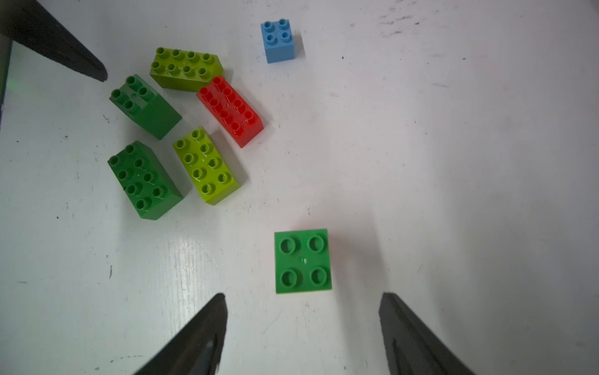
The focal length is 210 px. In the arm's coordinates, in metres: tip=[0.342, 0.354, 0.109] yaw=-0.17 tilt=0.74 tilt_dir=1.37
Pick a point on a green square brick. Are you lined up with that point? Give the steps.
Green square brick: at (303, 261)
Spot straight below the gripper: (302, 295)
Error right in the picture ≈ 0.000 m
Error up in the picture ≈ 0.017 m
Picture right, in the arm's axes = (cos(yaw), sin(yaw)) = (cos(-0.17), sin(-0.17)) = (0.986, -0.169)
Picture up, in the arm's axes = (-sin(yaw), cos(yaw)) = (0.169, 0.986)
Move = error right × picture right + error up × picture up = 0.000 × (0.986, -0.169) + 0.017 × (0.169, 0.986) = (0.003, 0.017) m
Goal = tip + move = (0.342, 0.354) + (0.003, 0.017) = (0.345, 0.371) m
Length of the move = √(0.003² + 0.017²) = 0.017 m
Lined up (within 0.02 m)? 0.017 < 0.02, so yes
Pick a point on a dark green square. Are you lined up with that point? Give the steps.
Dark green square: at (144, 105)
Spot straight below the gripper: (302, 295)
Error right in the picture ≈ -0.141 m
Error up in the picture ≈ 0.138 m
Picture right, in the arm's axes = (cos(yaw), sin(yaw)) = (cos(-0.17), sin(-0.17)) = (0.986, -0.169)
Picture up, in the arm's axes = (-sin(yaw), cos(yaw)) = (0.169, 0.986)
Move = error right × picture right + error up × picture up = -0.141 × (0.986, -0.169) + 0.138 × (0.169, 0.986) = (-0.116, 0.160) m
Goal = tip + move = (0.342, 0.354) + (-0.116, 0.160) = (0.226, 0.514) m
Length of the move = √((-0.116)² + 0.160²) = 0.198 m
Lined up (within 0.02 m)? 0.198 ≥ 0.02, so no
